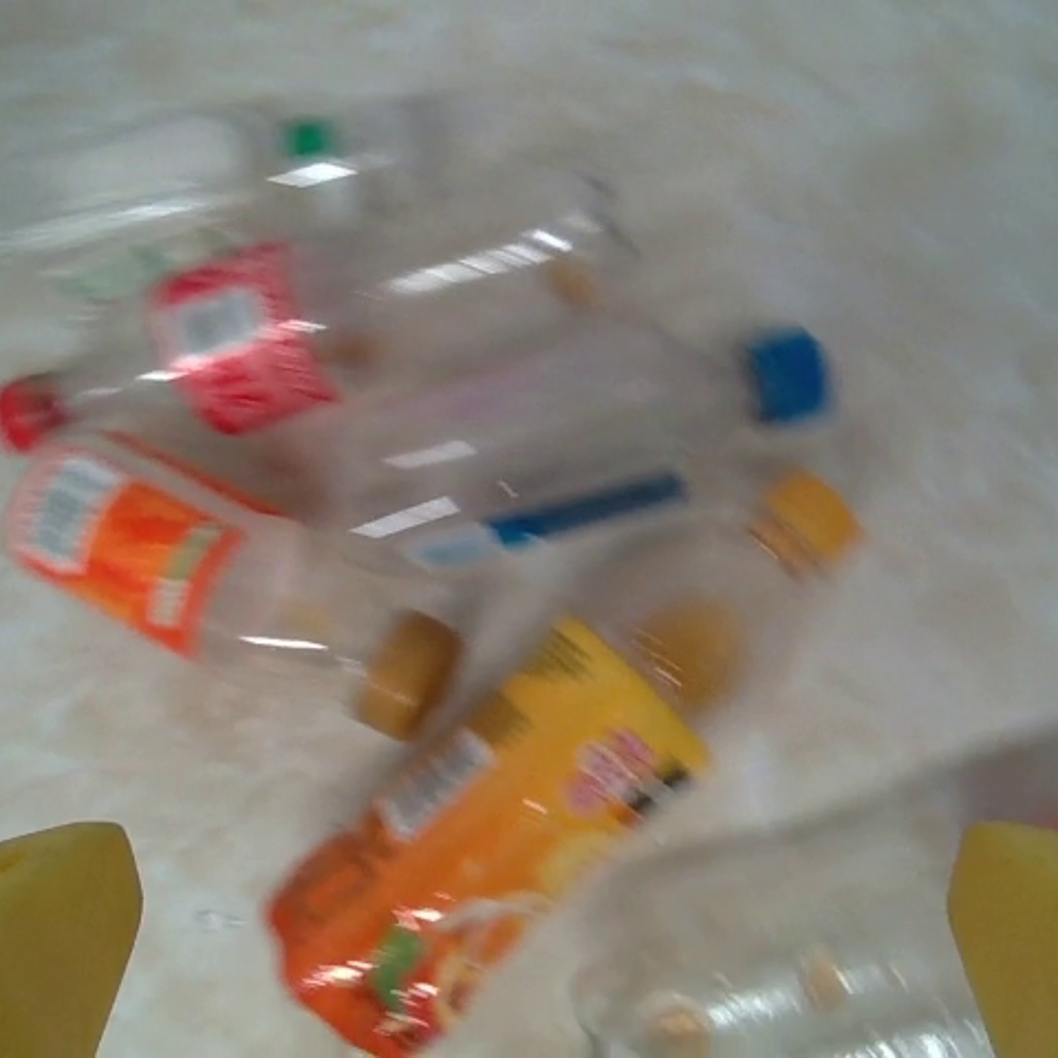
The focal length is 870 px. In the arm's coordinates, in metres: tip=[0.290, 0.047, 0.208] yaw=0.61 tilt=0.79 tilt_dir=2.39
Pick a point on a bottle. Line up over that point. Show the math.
Bottle: at (175, 552)
Where the gripper would land: (667, 839)
Error right in the image ≈ -0.145 m
Error up in the image ≈ 0.086 m
Image right, in the arm's axes = (cos(yaw), sin(yaw)) = (cos(0.61), sin(0.61)) = (0.820, 0.573)
Image up, in the arm's axes = (-sin(yaw), cos(yaw)) = (-0.573, 0.820)
Move = error right × image right + error up × image up = -0.145 × (0.820, 0.573) + 0.086 × (-0.573, 0.820) = (-0.168, -0.013) m
Target = tip + move = (0.290, 0.047) + (-0.168, -0.013) = (0.122, 0.034) m
Length of the move = √((-0.168)² + (-0.013)²) = 0.169 m
Lined up before the move (within 0.02 m)? 0.169 ≥ 0.02, so no
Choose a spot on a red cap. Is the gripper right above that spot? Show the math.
Red cap: at (23, 408)
Where the gripper would land: (667, 839)
Error right in the image ≈ -0.226 m
Error up in the image ≈ 0.150 m
Image right, in the arm's axes = (cos(yaw), sin(yaw)) = (cos(0.61), sin(0.61)) = (0.820, 0.573)
Image up, in the arm's axes = (-sin(yaw), cos(yaw)) = (-0.573, 0.820)
Move = error right × image right + error up × image up = -0.226 × (0.820, 0.573) + 0.150 × (-0.573, 0.820) = (-0.271, -0.006) m
Target = tip + move = (0.290, 0.047) + (-0.271, -0.006) = (0.019, 0.041) m
Length of the move = √((-0.271)² + (-0.006)²) = 0.271 m
Lined up (within 0.02 m)? 0.271 ≥ 0.02, so no
